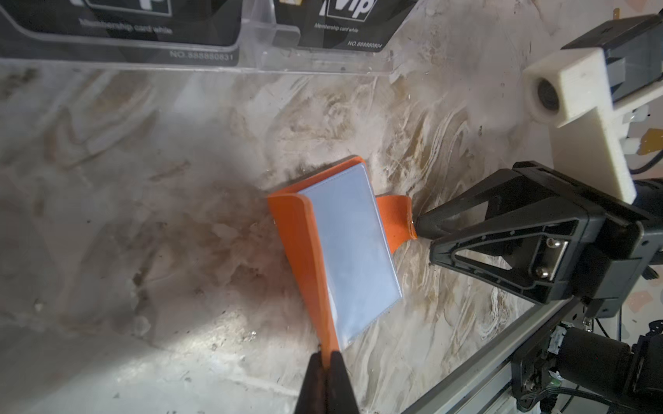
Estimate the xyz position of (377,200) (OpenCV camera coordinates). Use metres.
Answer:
(0.032, -0.004, 0.185)

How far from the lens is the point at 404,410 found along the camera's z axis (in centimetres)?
21.2

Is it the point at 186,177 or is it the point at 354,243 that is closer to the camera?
the point at 186,177

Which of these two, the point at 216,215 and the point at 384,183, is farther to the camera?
the point at 384,183

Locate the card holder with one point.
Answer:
[299,249]

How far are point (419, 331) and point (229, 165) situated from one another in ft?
0.629

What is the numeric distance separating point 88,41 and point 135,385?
136 millimetres

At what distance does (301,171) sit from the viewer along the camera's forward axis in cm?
15.8

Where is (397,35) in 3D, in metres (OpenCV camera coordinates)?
(0.047, -0.115, 0.196)

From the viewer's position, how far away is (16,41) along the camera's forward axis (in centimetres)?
9.2

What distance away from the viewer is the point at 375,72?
184 millimetres

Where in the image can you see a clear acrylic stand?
[263, 56]

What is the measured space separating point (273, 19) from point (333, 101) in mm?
53

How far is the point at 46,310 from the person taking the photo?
10.0cm

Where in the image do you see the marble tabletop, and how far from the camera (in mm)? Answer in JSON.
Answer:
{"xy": [118, 217], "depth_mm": 112}

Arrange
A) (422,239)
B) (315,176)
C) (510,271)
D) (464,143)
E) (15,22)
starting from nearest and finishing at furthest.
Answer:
(15,22), (315,176), (510,271), (422,239), (464,143)

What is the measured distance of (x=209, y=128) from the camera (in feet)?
0.430

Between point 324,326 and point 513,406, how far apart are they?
350mm

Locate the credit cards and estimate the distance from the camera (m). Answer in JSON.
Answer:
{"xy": [345, 7], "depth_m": 0.140}

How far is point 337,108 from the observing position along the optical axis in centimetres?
17.0

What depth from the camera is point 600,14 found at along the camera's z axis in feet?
1.337
